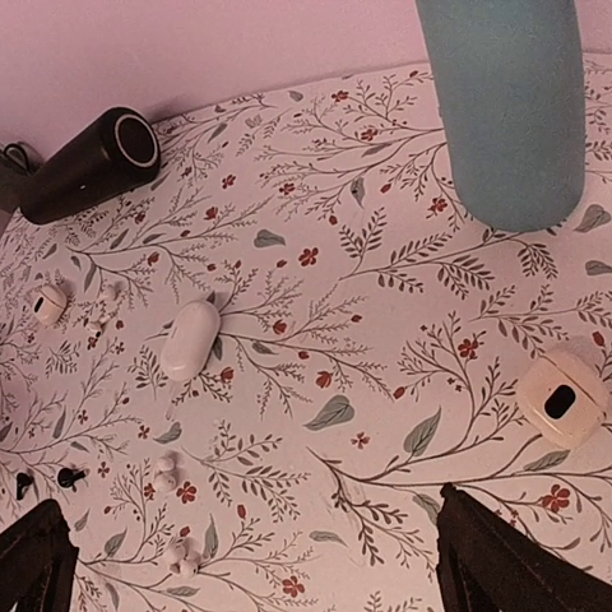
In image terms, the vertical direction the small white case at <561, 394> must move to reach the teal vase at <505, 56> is up.
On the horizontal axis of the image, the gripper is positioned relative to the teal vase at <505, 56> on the left.
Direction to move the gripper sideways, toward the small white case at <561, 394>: right.
